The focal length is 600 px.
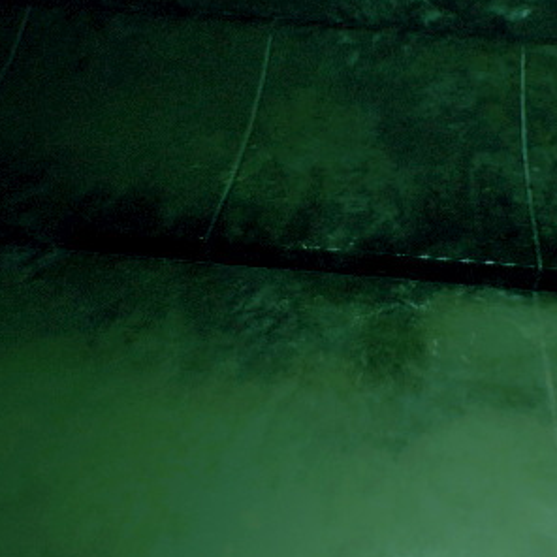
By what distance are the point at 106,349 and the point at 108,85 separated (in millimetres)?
1454

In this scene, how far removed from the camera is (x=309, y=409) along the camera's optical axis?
75.1 inches

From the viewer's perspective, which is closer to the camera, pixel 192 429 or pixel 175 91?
pixel 192 429

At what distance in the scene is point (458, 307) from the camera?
2152 millimetres

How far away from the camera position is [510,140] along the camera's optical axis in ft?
8.40

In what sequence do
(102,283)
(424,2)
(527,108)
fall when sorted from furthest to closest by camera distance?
(424,2), (527,108), (102,283)

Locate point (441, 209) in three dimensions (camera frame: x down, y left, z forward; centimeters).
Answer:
(-28, -67, 235)

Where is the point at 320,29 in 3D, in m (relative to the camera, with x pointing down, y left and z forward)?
(-1.26, -0.22, 2.93)

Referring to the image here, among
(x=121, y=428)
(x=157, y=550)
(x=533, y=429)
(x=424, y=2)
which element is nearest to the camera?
(x=157, y=550)

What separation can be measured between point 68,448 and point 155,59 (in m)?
1.93

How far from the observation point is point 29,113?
2972mm

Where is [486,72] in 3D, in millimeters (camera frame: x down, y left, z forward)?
(-1002, -1008, 2713)

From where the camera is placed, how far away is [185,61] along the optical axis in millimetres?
2992

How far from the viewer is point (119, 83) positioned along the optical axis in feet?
9.82

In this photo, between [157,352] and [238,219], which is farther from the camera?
[238,219]

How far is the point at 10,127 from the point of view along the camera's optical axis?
9.59 feet

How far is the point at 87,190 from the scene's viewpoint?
8.51 ft

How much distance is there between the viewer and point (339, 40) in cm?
289

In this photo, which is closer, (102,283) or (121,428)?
(121,428)

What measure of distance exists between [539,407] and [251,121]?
1.77m

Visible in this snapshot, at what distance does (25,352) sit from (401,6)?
88.1 inches

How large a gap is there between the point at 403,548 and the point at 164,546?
605mm

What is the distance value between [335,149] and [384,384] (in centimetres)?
115
